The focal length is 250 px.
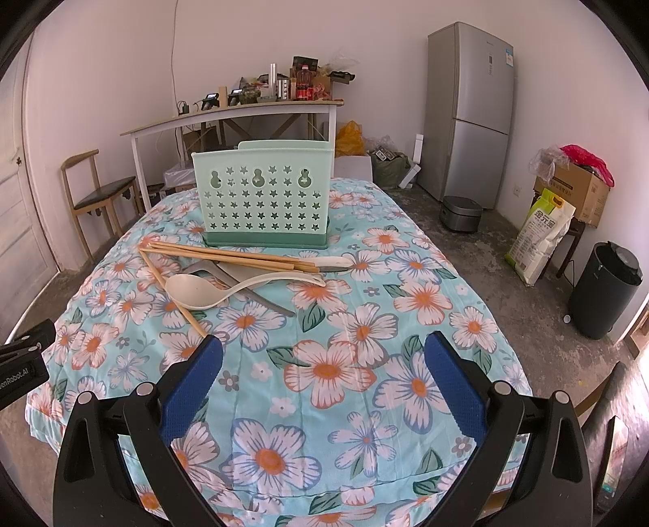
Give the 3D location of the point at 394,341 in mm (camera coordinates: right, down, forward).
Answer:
(67, 67, 218)

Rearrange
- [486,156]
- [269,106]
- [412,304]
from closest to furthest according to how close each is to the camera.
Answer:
1. [412,304]
2. [269,106]
3. [486,156]

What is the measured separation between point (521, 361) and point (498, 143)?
1751mm

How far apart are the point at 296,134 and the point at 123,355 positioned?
7.070 feet

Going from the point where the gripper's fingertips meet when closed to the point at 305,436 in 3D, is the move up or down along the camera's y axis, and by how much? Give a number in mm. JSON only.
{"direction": "down", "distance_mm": 81}

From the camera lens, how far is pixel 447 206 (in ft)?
4.779

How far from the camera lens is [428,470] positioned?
0.393ft

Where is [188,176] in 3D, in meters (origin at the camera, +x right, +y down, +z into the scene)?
(-0.772, -0.536, 1.239)

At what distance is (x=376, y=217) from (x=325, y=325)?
247 mm

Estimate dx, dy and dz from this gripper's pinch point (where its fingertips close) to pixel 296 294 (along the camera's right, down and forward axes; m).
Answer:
(-0.028, -0.009, 0.138)

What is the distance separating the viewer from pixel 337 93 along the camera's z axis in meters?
1.826

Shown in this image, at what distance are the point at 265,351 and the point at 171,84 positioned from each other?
2880 millimetres

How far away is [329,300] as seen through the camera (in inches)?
10.28

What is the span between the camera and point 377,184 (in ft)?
6.587

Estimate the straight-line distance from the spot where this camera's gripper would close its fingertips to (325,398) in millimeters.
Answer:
75

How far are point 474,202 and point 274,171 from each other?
1.675 m

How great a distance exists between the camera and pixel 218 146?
1.878 metres

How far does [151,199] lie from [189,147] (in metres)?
0.506

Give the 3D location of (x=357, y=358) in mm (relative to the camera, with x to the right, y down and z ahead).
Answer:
(32, 78, 205)

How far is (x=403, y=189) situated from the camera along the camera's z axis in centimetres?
212.3

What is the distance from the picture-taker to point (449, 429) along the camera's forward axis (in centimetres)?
14.2

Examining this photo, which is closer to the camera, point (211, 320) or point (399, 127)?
point (211, 320)

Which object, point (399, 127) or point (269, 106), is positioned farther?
point (399, 127)

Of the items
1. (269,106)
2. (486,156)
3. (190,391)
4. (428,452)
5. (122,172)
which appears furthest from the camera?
(486,156)

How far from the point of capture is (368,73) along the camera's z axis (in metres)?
1.705

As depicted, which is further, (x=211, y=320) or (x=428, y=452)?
(x=211, y=320)

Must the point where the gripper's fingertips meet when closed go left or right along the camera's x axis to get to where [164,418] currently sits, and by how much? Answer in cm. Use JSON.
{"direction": "left", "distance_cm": 4.8}
